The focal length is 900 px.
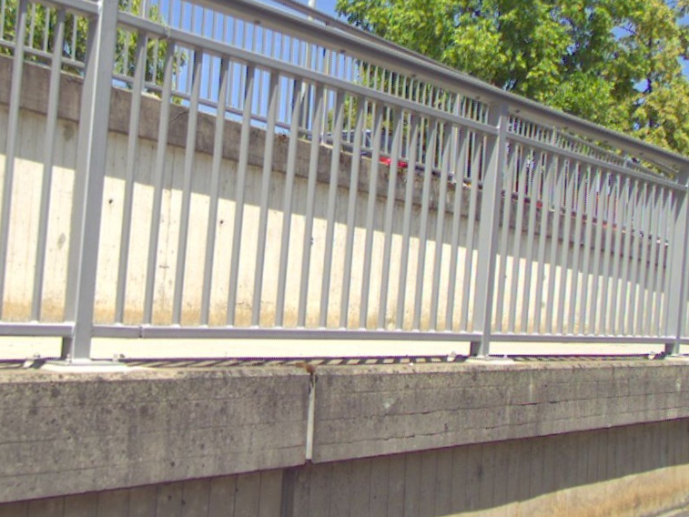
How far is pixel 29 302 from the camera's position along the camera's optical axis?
6.49 m

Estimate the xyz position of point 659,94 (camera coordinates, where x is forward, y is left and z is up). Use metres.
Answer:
(27.51, -8.51, 4.35)

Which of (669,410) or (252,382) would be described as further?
(669,410)

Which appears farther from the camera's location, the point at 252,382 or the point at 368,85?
the point at 368,85

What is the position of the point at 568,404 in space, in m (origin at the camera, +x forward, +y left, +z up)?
(4.95, -1.12, -0.74)

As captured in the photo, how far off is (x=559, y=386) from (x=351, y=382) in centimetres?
168

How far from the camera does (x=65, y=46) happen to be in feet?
8.97

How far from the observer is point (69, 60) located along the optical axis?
8.75 ft

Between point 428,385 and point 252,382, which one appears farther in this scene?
point 428,385

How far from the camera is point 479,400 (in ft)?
14.1

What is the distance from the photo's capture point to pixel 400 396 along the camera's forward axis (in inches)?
150

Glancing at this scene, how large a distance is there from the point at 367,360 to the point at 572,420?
5.16 ft

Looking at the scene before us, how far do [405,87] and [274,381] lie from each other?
136 cm

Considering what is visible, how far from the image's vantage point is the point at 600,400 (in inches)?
206

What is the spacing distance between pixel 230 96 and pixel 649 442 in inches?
153

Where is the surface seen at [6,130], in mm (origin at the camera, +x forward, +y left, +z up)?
(6367, 2477, 913)

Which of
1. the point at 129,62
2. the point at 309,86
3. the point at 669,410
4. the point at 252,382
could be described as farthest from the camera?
the point at 669,410

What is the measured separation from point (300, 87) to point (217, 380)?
1.21 metres

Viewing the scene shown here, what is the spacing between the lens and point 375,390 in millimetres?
3649

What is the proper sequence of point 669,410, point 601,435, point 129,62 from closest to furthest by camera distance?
point 129,62, point 601,435, point 669,410

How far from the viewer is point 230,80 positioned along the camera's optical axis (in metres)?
3.27

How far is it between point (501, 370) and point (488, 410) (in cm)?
20

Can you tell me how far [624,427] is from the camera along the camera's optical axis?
5726mm
